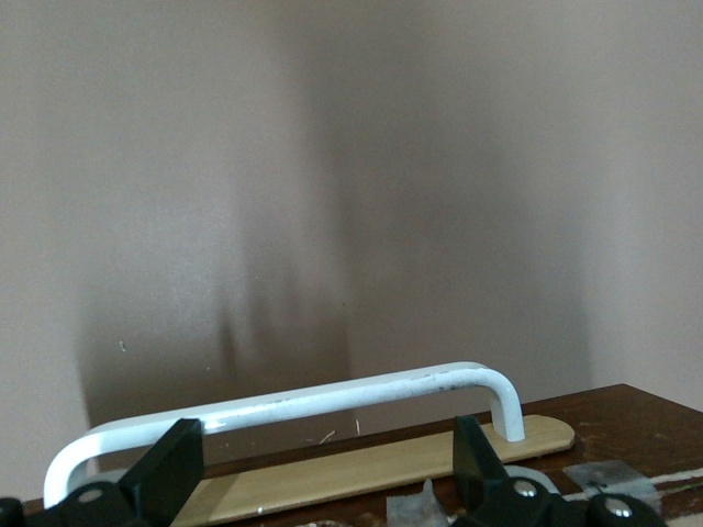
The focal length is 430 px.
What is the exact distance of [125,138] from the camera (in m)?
0.27

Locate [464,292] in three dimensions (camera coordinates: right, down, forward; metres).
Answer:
(0.079, 0.018, 0.310)

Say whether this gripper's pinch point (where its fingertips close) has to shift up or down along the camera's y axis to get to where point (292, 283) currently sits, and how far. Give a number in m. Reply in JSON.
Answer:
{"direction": "up", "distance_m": 0.052}

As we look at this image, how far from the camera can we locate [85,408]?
0.908 feet

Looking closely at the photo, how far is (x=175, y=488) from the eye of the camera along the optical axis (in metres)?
0.13

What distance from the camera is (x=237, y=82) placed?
27.7cm

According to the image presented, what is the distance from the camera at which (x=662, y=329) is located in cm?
33.3

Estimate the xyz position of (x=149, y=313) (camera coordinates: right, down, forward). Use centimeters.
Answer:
(-13.5, 3.0, 27.9)

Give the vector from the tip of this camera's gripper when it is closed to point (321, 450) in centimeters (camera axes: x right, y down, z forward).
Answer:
(-0.4, 1.8, 2.2)

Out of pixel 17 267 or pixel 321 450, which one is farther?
pixel 17 267

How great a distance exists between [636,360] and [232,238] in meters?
0.32

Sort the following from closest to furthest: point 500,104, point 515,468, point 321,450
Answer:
point 515,468
point 321,450
point 500,104

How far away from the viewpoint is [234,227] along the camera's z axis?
0.929 feet

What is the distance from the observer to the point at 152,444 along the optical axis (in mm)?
146

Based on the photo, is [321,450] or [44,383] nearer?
[321,450]

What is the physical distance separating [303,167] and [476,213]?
0.13 metres

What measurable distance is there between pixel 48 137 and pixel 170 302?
126 millimetres

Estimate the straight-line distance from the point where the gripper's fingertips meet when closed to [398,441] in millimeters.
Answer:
36

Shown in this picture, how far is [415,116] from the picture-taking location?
0.968ft

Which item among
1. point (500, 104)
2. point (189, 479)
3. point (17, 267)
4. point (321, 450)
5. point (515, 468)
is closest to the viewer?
point (189, 479)

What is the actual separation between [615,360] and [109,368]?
1.210ft

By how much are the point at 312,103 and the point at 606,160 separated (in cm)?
22.3

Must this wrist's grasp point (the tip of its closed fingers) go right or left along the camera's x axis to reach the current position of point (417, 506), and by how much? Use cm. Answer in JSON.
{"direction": "right", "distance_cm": 3.2}

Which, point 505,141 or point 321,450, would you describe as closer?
point 321,450

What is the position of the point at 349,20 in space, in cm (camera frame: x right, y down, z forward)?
(-0.3, -16.7, 28.4)

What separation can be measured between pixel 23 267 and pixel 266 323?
0.509 ft

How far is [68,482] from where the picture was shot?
5.53 inches
